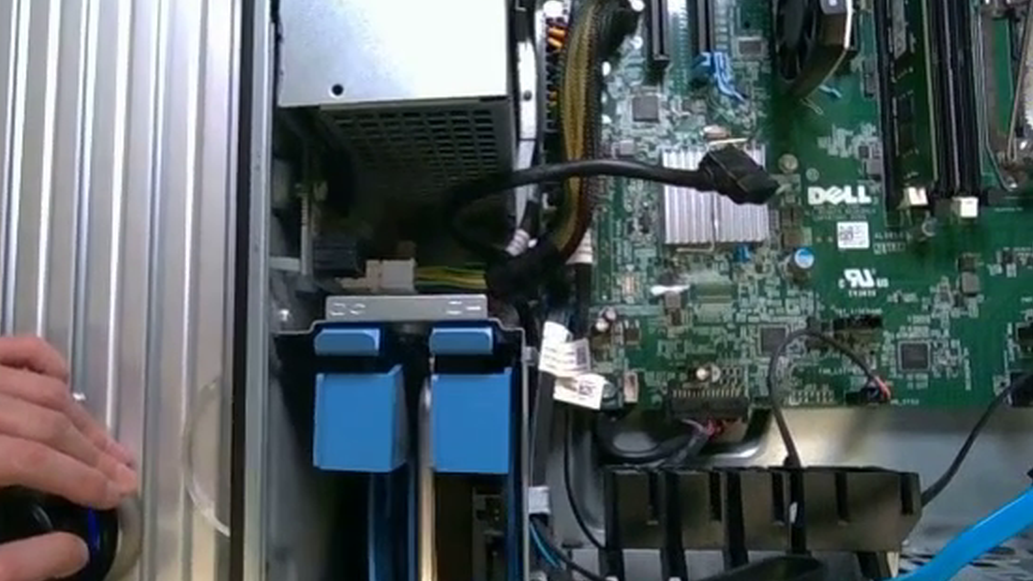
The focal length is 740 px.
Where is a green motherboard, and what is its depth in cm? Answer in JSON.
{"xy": [788, 285], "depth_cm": 32.5}
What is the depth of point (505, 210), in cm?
32.0
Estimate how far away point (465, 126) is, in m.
0.213
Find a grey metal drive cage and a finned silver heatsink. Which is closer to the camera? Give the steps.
Grey metal drive cage: pixel (413, 308), depth ≈ 20.1 cm
Finned silver heatsink: pixel (713, 210), depth ≈ 32.1 cm
Comparison: 20.1 < 32.1
Closer to the camera: grey metal drive cage
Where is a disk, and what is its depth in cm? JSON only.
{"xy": [471, 433], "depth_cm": 19.7}
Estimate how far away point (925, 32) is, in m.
0.298
